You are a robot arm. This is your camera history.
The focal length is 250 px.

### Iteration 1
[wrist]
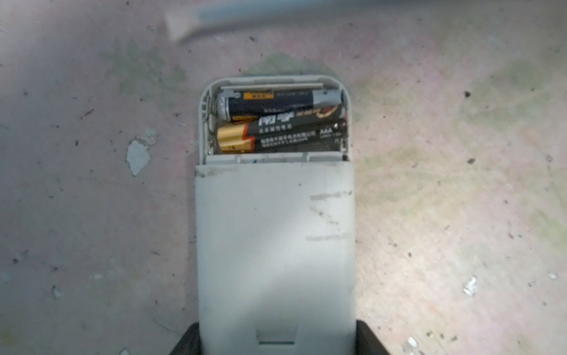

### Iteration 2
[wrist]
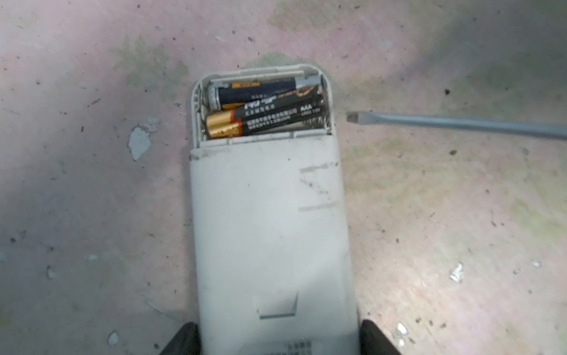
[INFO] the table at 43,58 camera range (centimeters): 11
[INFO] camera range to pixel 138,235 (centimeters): 10
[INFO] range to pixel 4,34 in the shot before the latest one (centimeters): 10
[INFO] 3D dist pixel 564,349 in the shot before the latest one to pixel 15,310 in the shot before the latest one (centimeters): 21
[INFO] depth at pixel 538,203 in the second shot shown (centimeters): 10
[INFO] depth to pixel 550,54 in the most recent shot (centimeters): 11
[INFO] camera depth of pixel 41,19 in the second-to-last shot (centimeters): 10
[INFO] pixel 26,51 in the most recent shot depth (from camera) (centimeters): 11
